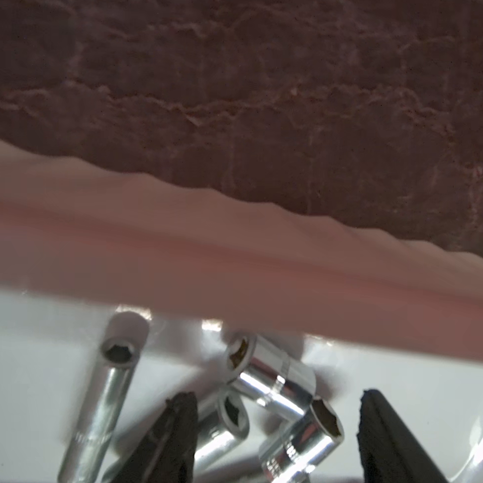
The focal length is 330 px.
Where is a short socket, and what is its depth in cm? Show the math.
Location: (302, 443)
Opposite edges: (266, 476), (336, 415)
Apparent size = sqrt((336 - 266)^2 + (476 - 415)^2) = 93 px
Actual size ≈ 3.0 cm
Distance = focal length * actual size / apparent size = 330 * 3.0 / 93 = 10.6 cm
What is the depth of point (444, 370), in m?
0.124
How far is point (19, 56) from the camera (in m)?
0.077
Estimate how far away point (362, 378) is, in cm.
12.0
